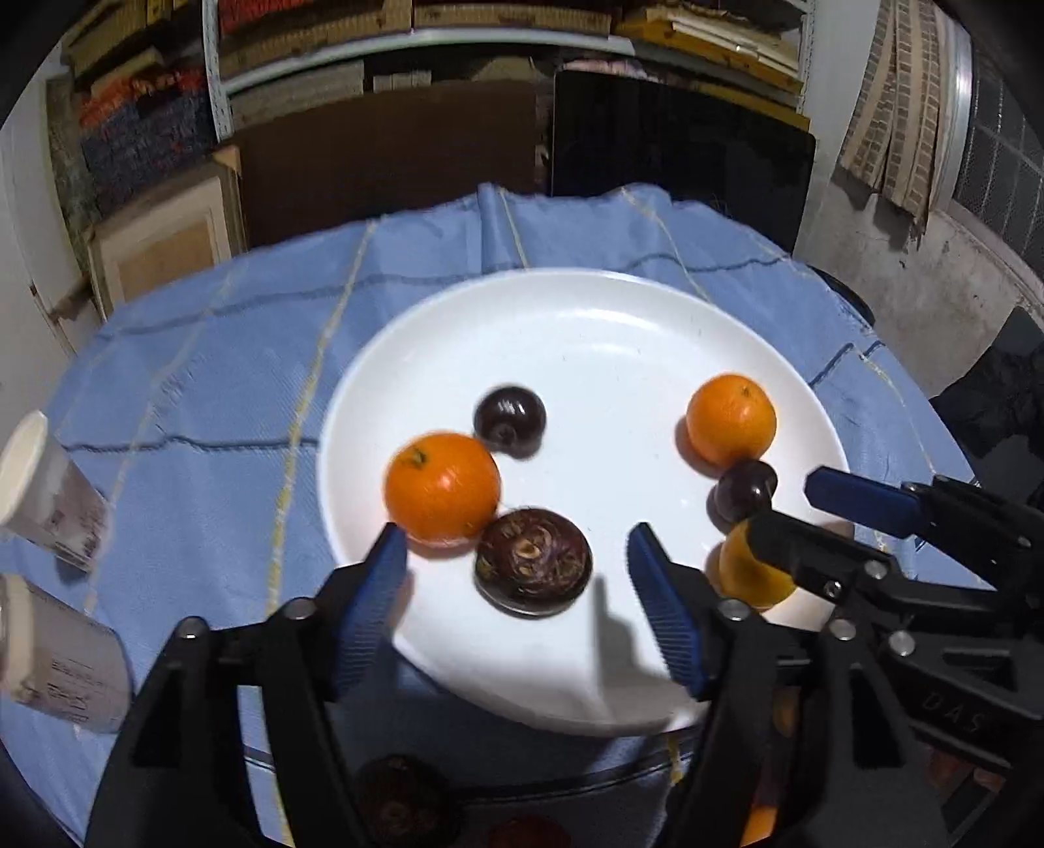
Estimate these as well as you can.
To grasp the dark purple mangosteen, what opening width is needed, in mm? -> 43
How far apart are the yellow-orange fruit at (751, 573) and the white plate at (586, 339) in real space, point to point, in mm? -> 170
